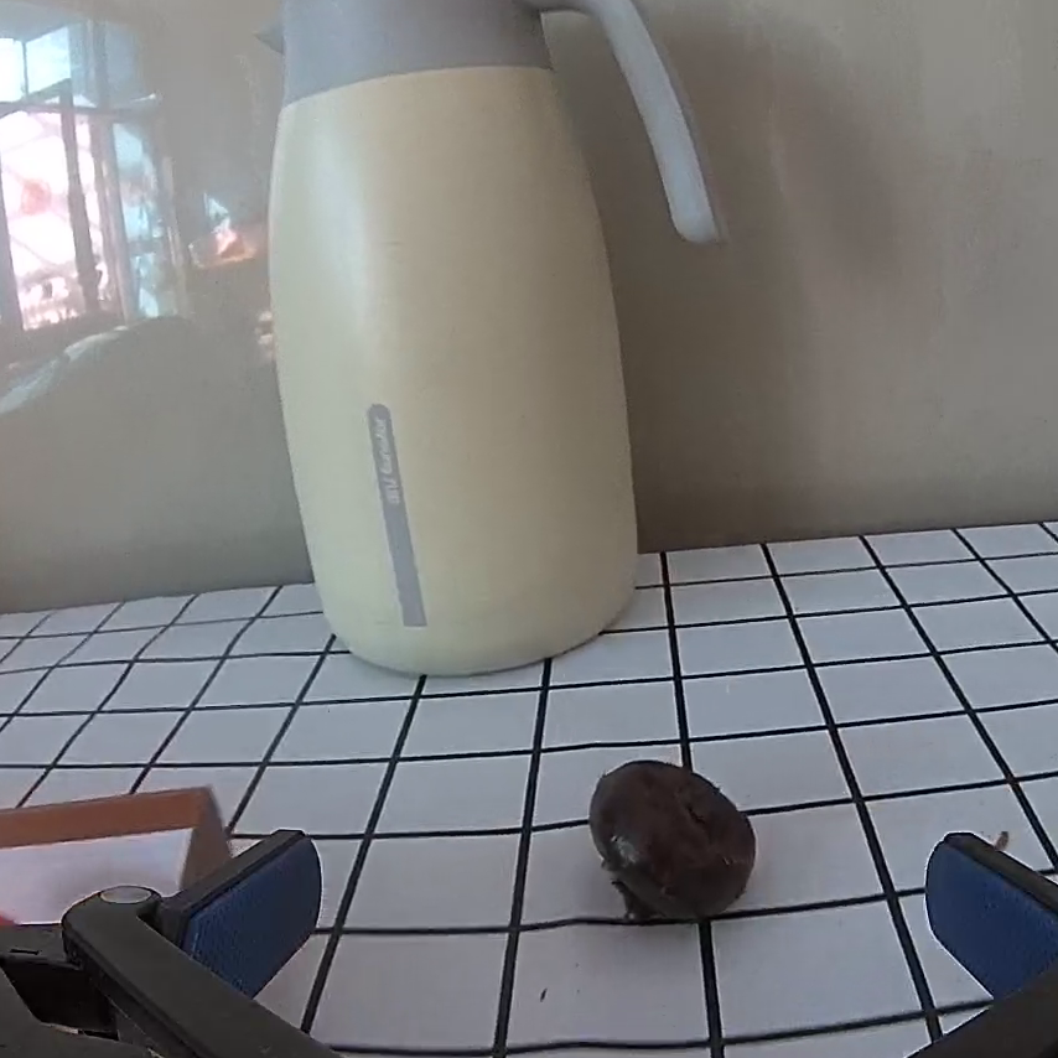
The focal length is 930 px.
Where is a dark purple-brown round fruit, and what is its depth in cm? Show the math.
Pixel: (672, 836)
Edges: (635, 762), (712, 916)
Apparent size = √((712 - 635)² + (916 - 762)²) = 172 px
Physical size ≈ 4.1 cm
Distance from the camera = focal length × physical size / apparent size = 930 × 4.1 / 172 = 22.2 cm
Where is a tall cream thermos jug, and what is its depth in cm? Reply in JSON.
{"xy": [437, 255], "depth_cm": 28.4}
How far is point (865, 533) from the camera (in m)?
0.469
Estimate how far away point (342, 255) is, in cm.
28.4
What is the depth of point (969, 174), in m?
0.395
